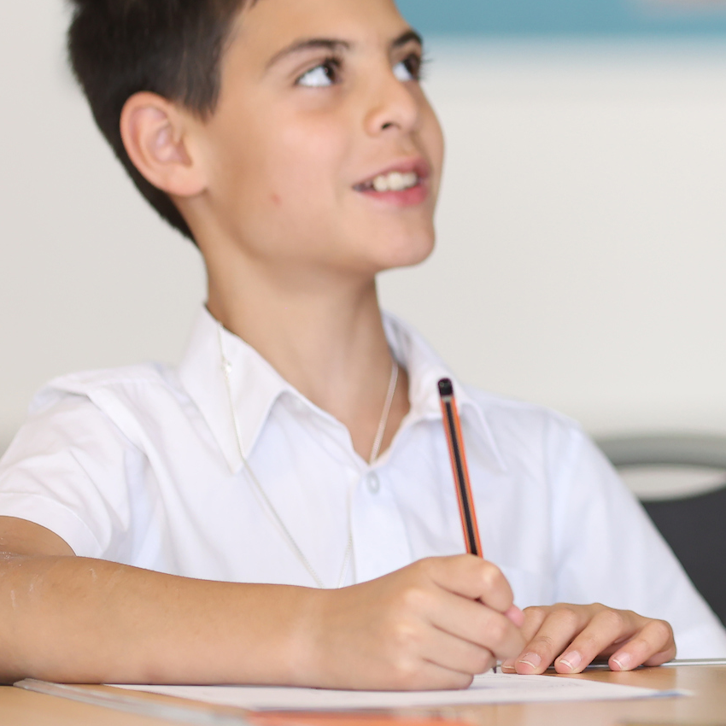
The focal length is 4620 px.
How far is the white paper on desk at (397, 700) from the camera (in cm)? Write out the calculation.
Edges: (112, 686), (679, 693)
Physical span ~ 27.7 cm
Span in the image = sqrt((679 - 112)**2 + (693 - 686)**2) = 567 px
Depth = focal length * physical span / span in the image = 4620 * 27.7 / 567 = 225.7 cm
